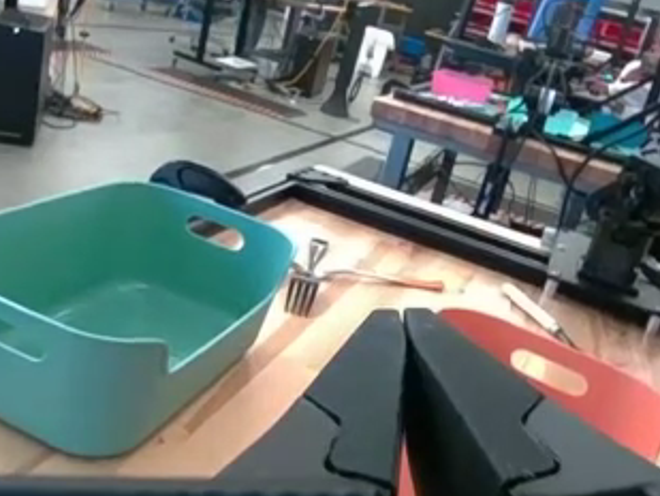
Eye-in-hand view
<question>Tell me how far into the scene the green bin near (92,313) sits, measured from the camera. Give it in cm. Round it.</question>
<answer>47 cm</answer>
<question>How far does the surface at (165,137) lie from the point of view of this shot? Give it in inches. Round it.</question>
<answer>159 in</answer>
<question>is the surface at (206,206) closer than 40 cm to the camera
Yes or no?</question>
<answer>no</answer>
